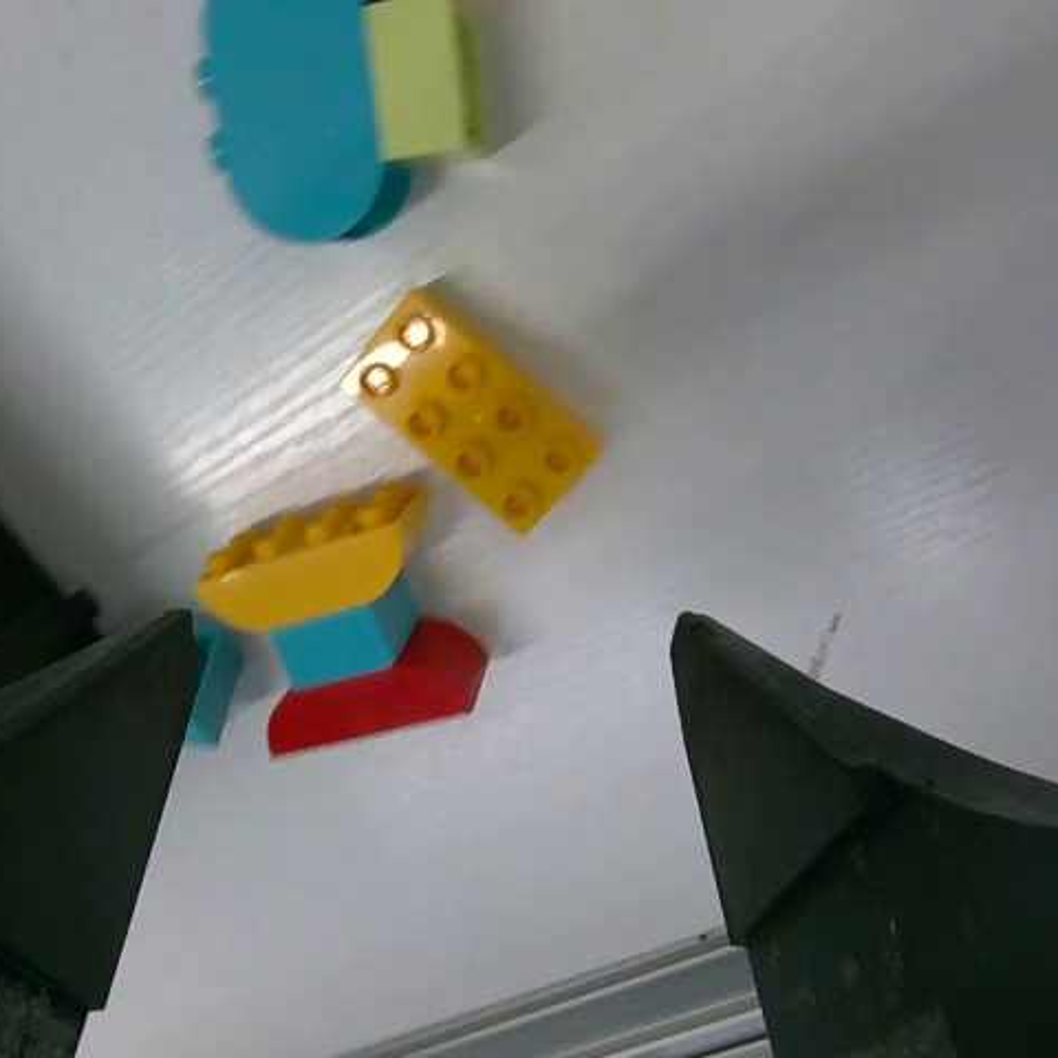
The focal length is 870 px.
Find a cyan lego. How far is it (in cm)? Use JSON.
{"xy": [360, 640], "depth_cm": 23.4}
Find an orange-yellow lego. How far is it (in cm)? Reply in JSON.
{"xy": [497, 430], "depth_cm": 22.1}
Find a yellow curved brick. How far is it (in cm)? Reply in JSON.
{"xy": [316, 563], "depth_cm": 22.9}
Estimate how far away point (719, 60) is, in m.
0.20
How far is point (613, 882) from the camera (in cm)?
28.3
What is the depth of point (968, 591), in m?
0.23
